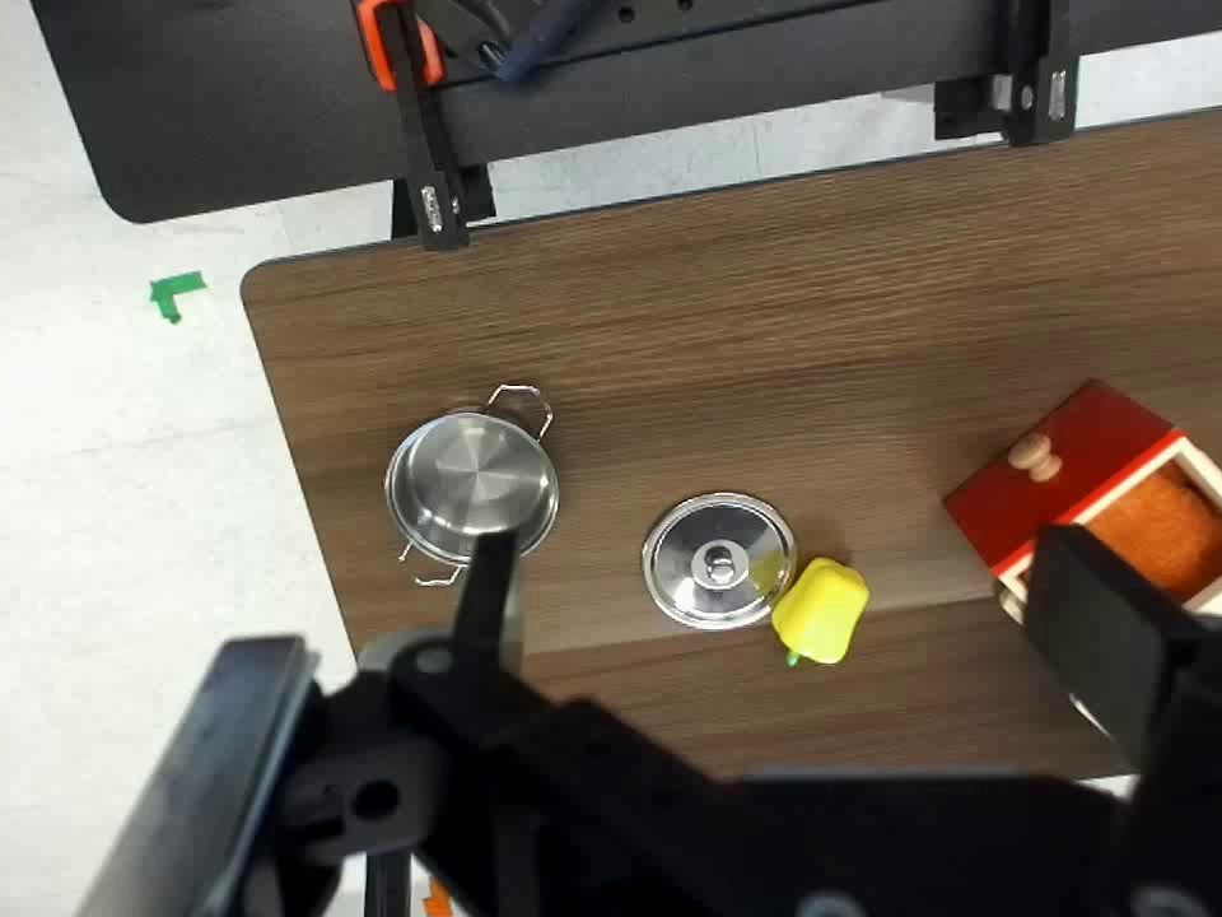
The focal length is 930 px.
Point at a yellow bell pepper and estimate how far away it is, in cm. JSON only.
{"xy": [821, 610], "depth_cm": 58.2}
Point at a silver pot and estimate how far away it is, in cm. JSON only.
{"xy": [475, 478], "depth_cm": 57.1}
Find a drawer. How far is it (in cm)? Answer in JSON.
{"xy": [1066, 475], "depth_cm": 51.8}
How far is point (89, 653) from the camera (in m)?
1.497
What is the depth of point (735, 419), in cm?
55.8
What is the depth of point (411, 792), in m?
0.114
